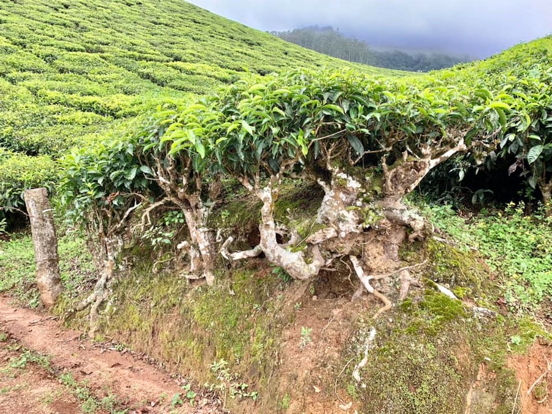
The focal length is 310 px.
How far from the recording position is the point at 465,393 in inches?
85.0

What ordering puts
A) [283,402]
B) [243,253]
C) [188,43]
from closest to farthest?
[283,402], [243,253], [188,43]

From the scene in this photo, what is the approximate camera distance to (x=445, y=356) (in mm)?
2248

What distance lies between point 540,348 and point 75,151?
15.6 ft

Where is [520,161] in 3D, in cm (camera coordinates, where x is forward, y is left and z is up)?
(321, -255, 48)

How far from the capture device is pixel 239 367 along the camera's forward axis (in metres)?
2.77

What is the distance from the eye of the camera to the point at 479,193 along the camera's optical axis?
3.74 meters

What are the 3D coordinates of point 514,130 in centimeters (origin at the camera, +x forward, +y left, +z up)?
(311, -241, 77)

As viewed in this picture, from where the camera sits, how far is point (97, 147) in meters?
3.53

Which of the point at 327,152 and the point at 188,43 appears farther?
the point at 188,43

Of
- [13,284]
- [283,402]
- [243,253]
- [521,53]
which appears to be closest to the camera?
[283,402]

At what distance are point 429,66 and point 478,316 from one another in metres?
54.2

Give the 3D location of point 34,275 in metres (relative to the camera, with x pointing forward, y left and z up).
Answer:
(4.70, 3.68, -1.05)

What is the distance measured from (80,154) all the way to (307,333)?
128 inches

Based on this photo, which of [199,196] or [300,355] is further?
[199,196]

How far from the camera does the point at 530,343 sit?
88.3 inches

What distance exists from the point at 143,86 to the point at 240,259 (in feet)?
34.7

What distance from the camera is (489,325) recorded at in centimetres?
237

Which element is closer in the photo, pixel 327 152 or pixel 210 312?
pixel 327 152

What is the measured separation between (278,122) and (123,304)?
116 inches

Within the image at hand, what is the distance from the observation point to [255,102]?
2340 mm

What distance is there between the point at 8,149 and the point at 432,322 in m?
9.69

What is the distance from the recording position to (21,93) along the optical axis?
9.72 meters
